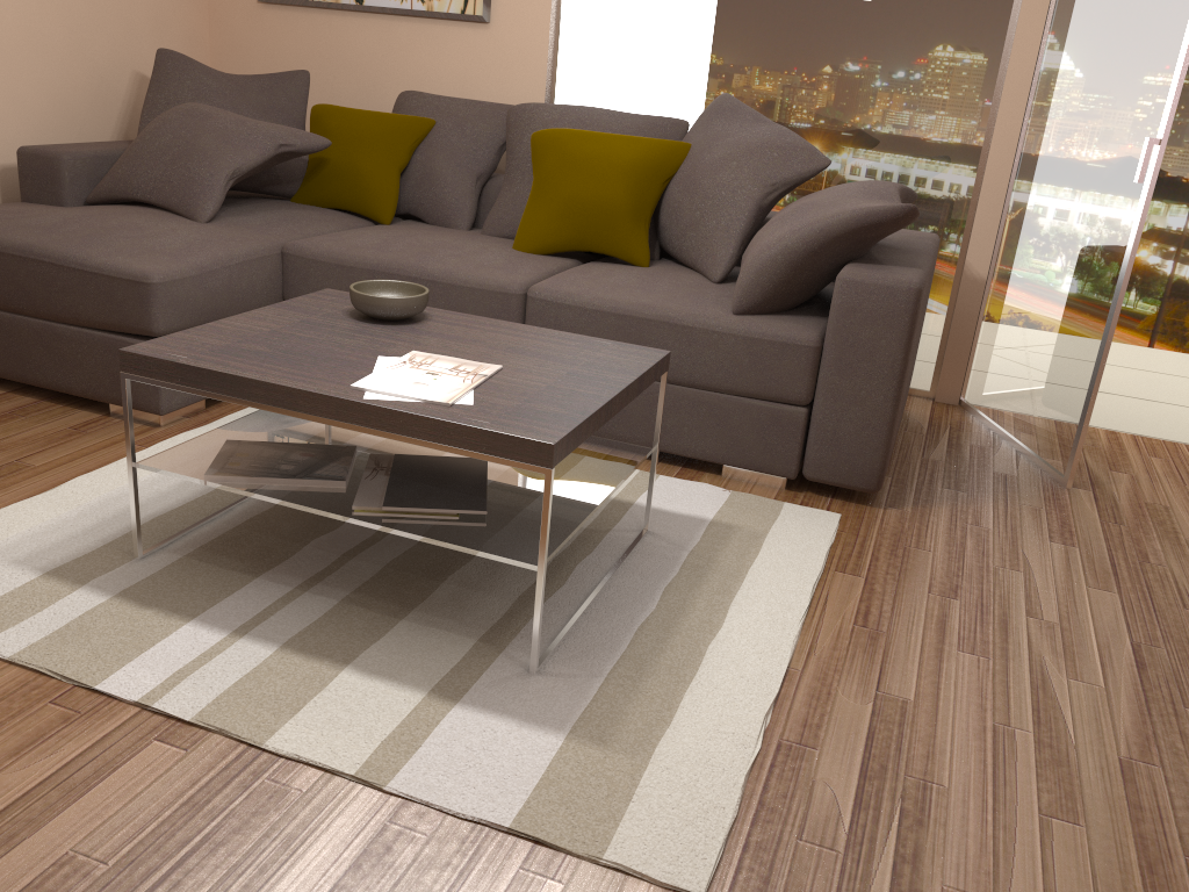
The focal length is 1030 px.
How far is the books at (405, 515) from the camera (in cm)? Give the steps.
Edges: (352, 513), (458, 517)
Physical size: about 26.4 cm
Size in pixels = sqrt((458 - 352)^2 + (517 - 513)^2) = 106 px
Distance from the camera = focal length * physical size / size in pixels = 1030 * 26.4 / 106 = 256.5 cm
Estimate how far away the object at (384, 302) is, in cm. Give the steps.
Edges: (349, 298), (428, 298)
Physical size: about 22.3 cm
Size in pixels = 428 - 349 = 79 px
Distance from the camera = focal length * physical size / size in pixels = 1030 * 22.3 / 79 = 290.7 cm
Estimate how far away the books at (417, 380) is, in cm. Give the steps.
Edges: (351, 385), (501, 367)
Physical size: about 35.4 cm
Size in pixels = sqrt((501 - 351)^2 + (385 - 367)^2) = 151 px
Distance from the camera = focal length * physical size / size in pixels = 1030 * 35.4 / 151 = 241.5 cm
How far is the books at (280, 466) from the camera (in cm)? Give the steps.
Edges: (210, 463), (351, 470)
Physical size: about 35.6 cm
Size in pixels = sqrt((351 - 210)^2 + (470 - 463)^2) = 141 px
Distance from the camera = focal length * physical size / size in pixels = 1030 * 35.6 / 141 = 260.1 cm
